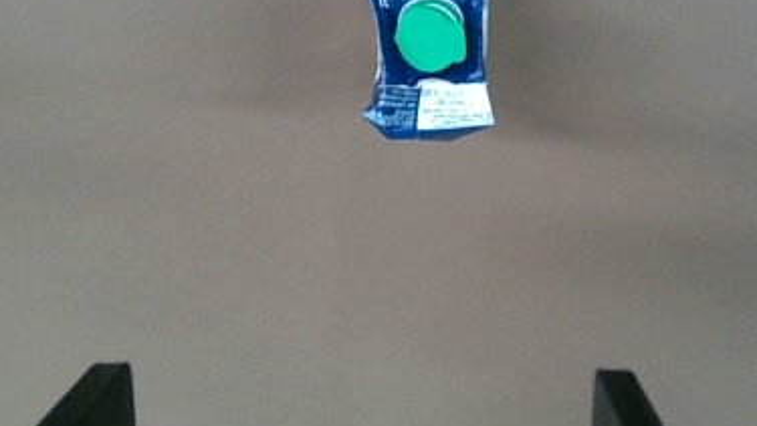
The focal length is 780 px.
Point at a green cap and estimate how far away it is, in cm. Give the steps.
Pixel: (428, 29)
Endpoints: (396, 34), (465, 34)
Apparent size = 465 - 396 = 69 px
Physical size ≈ 3.2 cm
Distance from the camera = focal length × physical size / apparent size = 780 × 3.2 / 69 = 36.2 cm
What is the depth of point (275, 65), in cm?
56.6
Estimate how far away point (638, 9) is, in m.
0.54
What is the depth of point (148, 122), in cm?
58.1
